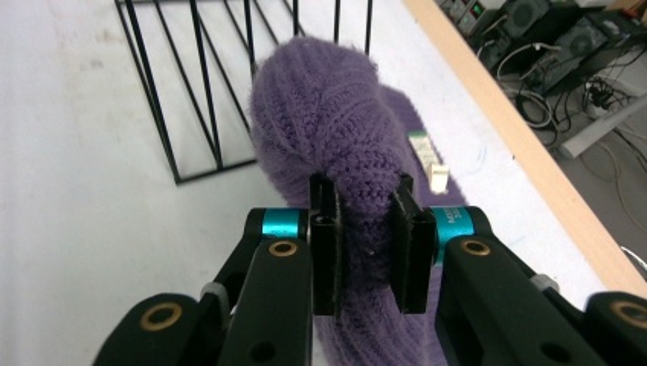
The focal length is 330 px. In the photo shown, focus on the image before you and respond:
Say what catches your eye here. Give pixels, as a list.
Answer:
- rack [206,92]
- knit [328,107]

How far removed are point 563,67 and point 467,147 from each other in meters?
1.453

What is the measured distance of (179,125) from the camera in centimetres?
25.4

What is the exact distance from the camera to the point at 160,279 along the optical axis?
0.666 feet

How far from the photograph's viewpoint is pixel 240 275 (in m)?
0.074

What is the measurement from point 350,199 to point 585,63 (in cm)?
171.9

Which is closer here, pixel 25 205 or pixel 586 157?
pixel 25 205

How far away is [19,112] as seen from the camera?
0.744ft

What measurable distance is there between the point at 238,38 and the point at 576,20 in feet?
5.119

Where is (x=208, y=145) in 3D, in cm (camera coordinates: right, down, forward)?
(-8.8, -2.8, 25.3)

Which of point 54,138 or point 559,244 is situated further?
point 559,244

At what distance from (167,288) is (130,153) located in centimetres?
10.1

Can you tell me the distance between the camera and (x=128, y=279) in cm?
19.8

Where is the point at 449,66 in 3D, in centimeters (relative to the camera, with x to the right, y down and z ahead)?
(14.9, -13.8, 39.3)

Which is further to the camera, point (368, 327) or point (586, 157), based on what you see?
point (586, 157)

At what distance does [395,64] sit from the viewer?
0.358 metres

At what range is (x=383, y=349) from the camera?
9.5 cm

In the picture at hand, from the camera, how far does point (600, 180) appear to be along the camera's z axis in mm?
1408
